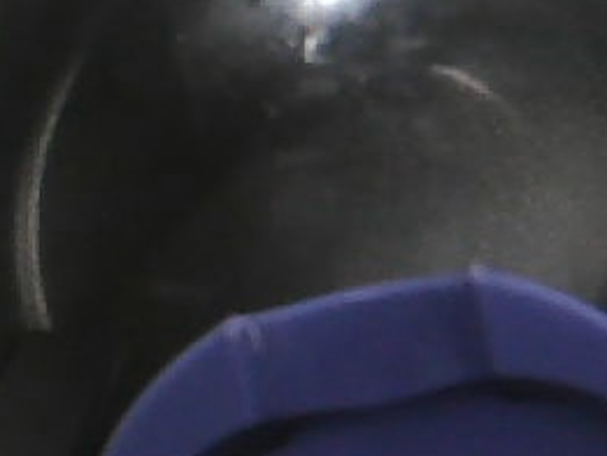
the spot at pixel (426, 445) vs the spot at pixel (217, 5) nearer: the spot at pixel (426, 445)
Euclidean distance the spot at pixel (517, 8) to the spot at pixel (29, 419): 71 millimetres
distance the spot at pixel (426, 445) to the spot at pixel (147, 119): 61 millimetres
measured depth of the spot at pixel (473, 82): 133 millimetres
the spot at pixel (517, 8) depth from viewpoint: 131 millimetres
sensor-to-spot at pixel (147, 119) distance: 138 millimetres
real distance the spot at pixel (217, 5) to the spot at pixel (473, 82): 31 millimetres
